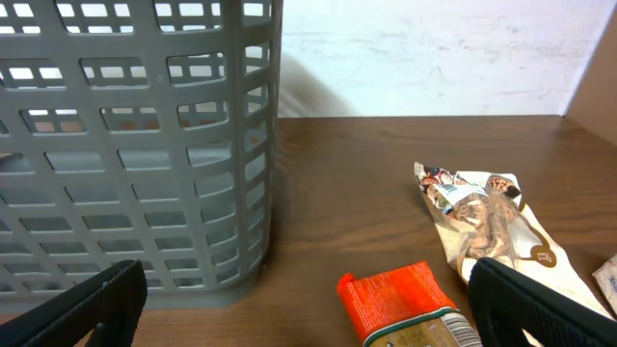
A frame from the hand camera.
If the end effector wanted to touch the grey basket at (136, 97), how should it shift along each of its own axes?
Left 7.7 cm, up 4.3 cm, forward 7.0 cm.

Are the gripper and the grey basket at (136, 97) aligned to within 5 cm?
No.

